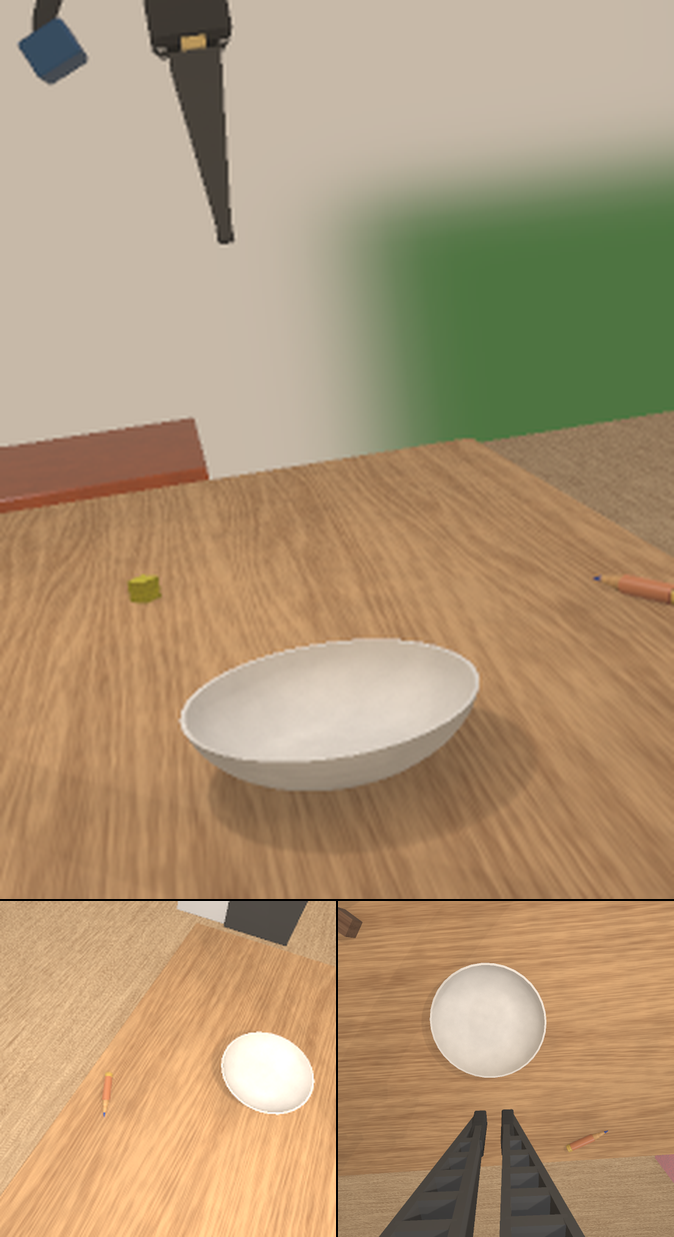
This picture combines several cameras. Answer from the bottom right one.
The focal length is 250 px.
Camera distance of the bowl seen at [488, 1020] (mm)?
~446 millimetres

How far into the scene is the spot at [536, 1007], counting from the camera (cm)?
~41.3 centimetres

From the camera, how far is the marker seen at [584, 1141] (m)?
~0.545 metres

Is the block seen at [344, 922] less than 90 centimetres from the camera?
Yes

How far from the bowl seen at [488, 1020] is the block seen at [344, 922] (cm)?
~25.2 centimetres

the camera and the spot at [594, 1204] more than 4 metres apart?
No

